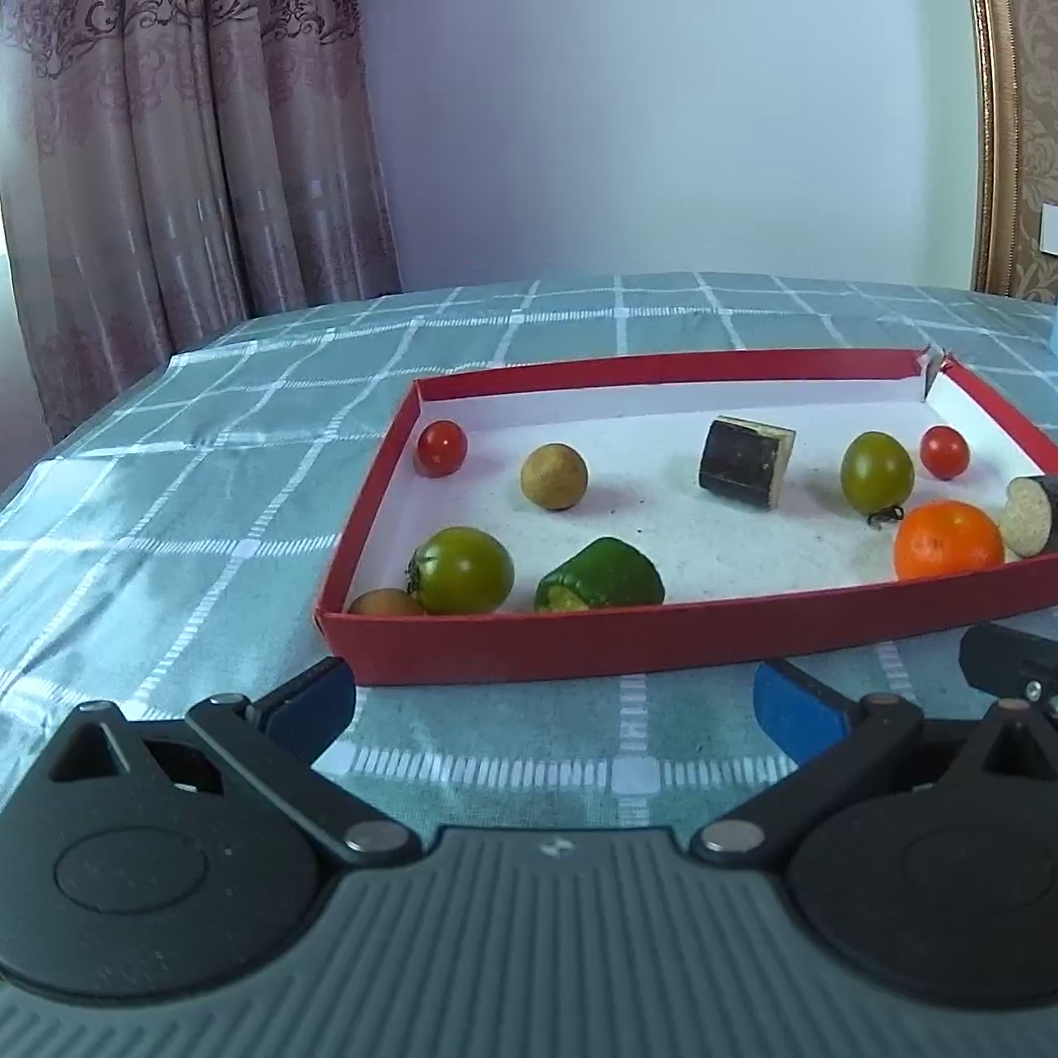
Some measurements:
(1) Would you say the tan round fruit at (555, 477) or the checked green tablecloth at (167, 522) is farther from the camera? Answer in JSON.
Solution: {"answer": "checked green tablecloth"}
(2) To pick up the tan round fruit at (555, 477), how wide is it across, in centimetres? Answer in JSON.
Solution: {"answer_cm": 3.0}
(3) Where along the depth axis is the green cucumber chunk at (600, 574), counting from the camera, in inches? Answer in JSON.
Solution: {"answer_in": 7.5}
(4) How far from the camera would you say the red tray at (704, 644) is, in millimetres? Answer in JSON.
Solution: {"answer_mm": 182}
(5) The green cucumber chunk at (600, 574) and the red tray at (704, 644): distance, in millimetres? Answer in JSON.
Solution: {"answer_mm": 39}
